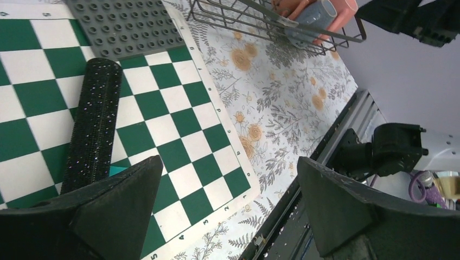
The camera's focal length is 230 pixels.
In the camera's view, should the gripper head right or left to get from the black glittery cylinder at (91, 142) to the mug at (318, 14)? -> right
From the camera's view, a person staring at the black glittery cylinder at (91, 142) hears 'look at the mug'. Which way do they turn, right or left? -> right
